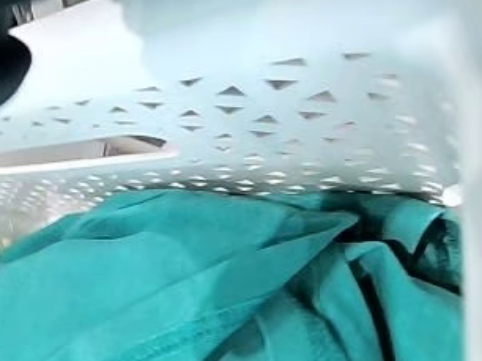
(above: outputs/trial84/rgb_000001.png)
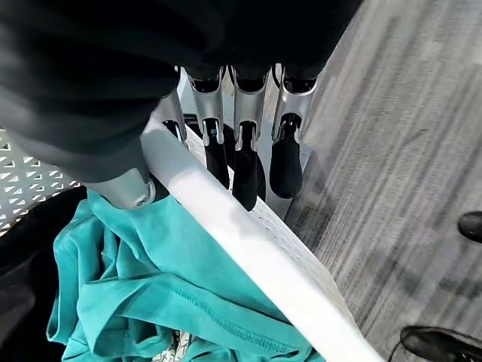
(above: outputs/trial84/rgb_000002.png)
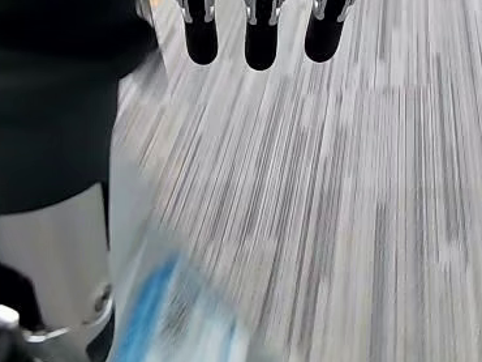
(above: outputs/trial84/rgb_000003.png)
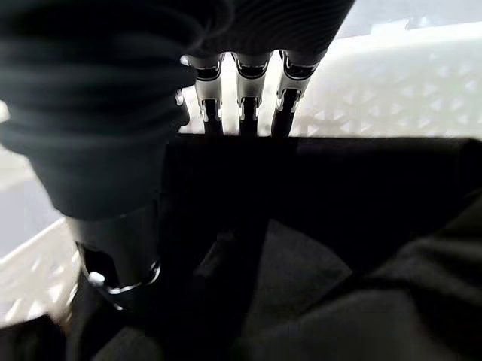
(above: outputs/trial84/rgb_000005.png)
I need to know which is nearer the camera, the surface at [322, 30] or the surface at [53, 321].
the surface at [322, 30]
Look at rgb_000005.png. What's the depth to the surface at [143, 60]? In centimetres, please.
~4.1 centimeters
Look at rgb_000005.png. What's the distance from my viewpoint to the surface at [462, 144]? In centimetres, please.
~9.6 centimeters
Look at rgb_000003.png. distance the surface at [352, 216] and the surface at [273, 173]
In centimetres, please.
~22.2 centimeters
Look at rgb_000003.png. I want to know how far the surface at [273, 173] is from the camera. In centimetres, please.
~100.1 centimeters
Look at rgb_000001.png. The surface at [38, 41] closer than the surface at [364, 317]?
yes
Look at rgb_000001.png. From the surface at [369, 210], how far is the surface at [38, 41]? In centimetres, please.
~11.6 centimeters
